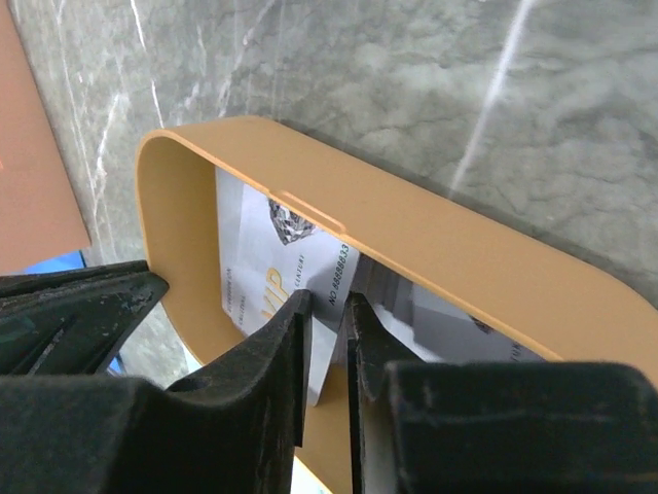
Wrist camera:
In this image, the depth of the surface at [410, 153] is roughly 13.2 centimetres.
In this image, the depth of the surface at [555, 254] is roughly 10.4 centimetres.
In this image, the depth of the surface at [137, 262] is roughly 19.2 centimetres.
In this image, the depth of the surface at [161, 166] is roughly 16.8 centimetres.
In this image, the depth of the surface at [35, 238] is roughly 38.1 centimetres.
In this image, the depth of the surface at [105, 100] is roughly 27.9 centimetres.
